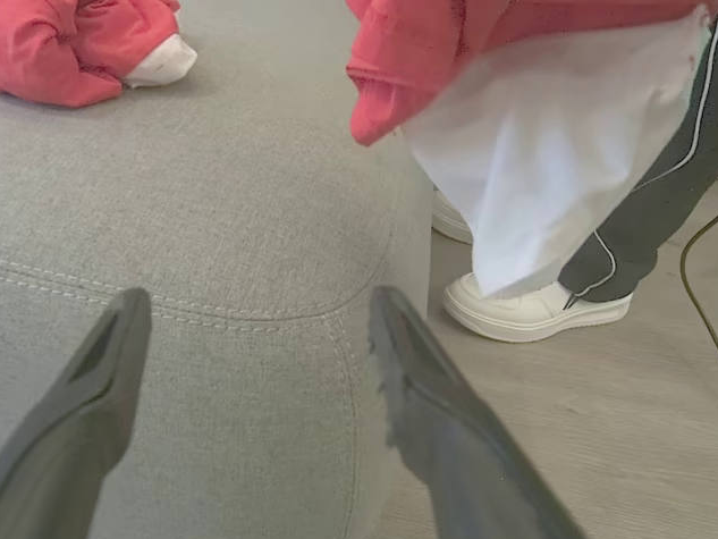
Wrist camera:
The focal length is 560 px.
The vector from pixel 337,156 to the seat at 6,185 has a length of 7.9 inches.
The estimated depth of the seat at 6,185 from the camera is 11.3 inches.
As the crow flies, pixel 635,157 to pixel 377,250 is 5.6 inches.
Pixel 337,156 appears at a camera distance of 14.4 inches.
The distance from the camera to pixel 689,410 minus the distance to pixel 377,250 comes out to 16.6 inches.
The scene depth at pixel 635,157 is 9.5 inches.
